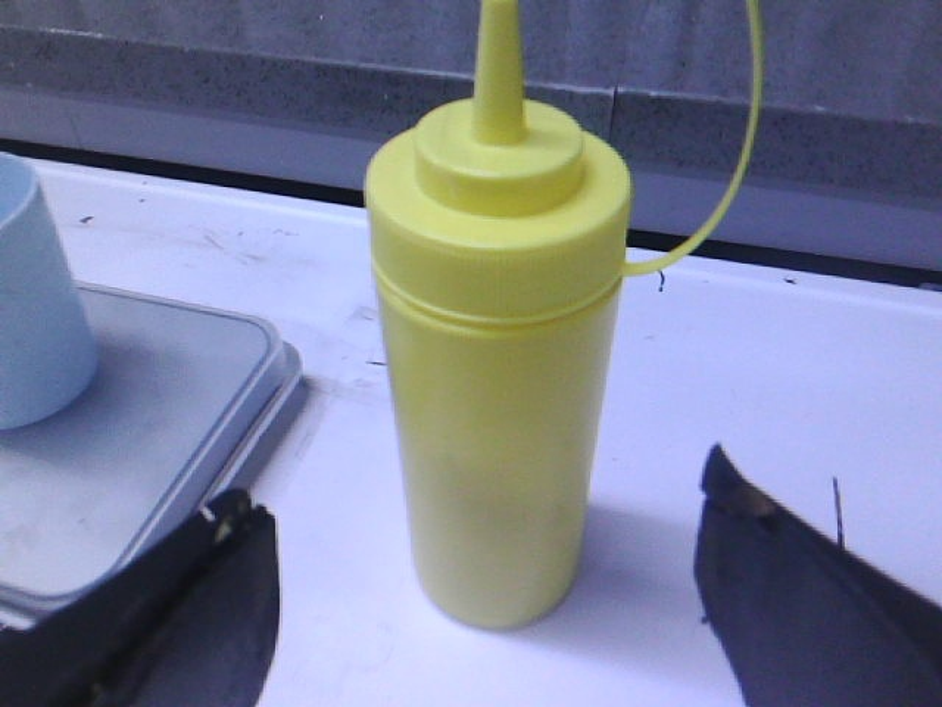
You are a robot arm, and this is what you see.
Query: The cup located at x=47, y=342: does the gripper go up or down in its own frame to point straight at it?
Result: Move down.
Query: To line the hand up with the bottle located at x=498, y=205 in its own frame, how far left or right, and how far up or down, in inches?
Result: Move the gripper 0.1in right and 1.7in up.
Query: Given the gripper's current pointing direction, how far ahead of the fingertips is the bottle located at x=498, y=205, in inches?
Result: 2.2in.
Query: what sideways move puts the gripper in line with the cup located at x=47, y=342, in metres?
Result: About 0.156m left.
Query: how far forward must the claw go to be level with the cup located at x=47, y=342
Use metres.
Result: That'd be 0.148m.
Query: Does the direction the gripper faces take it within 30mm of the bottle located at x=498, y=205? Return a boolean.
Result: false
